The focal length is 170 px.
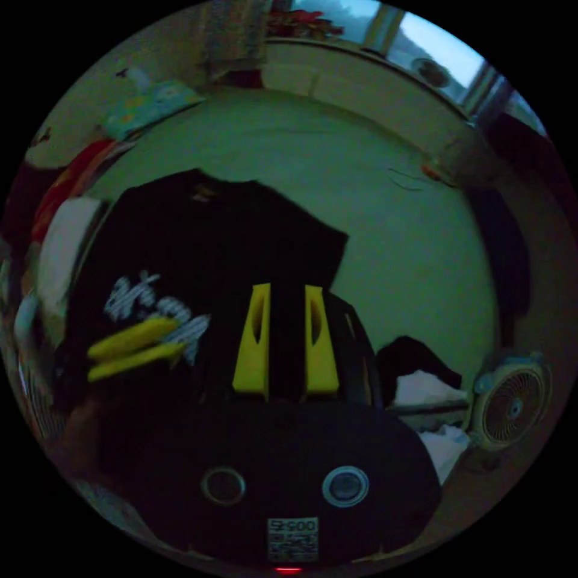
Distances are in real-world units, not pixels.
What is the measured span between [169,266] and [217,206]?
0.207m

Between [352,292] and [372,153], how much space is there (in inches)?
34.87

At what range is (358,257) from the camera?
446mm

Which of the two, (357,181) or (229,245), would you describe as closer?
(229,245)

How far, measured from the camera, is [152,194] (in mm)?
401

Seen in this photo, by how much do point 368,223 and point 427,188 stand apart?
72.4 cm

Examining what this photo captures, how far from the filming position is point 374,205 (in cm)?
52.9

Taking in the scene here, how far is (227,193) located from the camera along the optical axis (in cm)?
42.6

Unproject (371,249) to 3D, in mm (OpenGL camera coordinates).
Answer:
(240, 135, -464)

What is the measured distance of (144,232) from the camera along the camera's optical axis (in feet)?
1.231

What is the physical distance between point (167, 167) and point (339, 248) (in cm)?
74.6

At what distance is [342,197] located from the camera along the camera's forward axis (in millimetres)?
511

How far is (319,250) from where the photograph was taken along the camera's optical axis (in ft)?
1.334

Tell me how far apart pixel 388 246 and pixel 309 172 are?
1.269 ft

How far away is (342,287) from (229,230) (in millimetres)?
317

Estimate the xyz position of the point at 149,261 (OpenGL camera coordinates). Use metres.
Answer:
(-0.395, 0.093, -0.366)

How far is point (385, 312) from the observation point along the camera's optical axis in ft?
1.347

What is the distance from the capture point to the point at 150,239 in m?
0.376

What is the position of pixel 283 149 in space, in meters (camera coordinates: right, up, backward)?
(-0.032, 0.608, -0.559)
